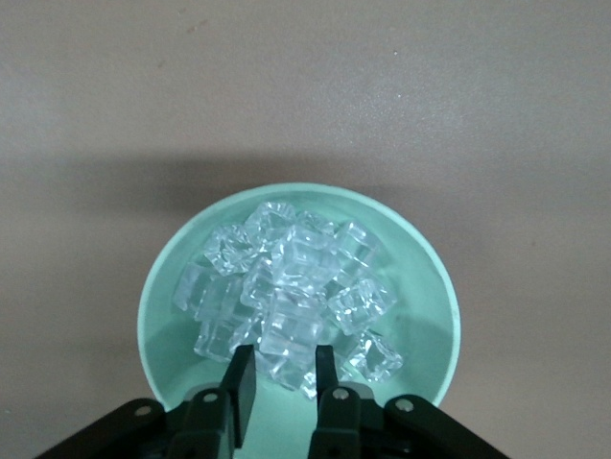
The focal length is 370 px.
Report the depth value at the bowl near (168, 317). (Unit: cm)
17.3 cm
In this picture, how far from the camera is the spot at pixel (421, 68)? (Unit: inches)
7.1 in
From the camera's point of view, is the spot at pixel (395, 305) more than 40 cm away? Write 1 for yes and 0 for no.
0
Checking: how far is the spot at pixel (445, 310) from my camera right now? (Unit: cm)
15.7 cm
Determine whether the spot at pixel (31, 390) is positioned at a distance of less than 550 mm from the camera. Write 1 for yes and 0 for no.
1
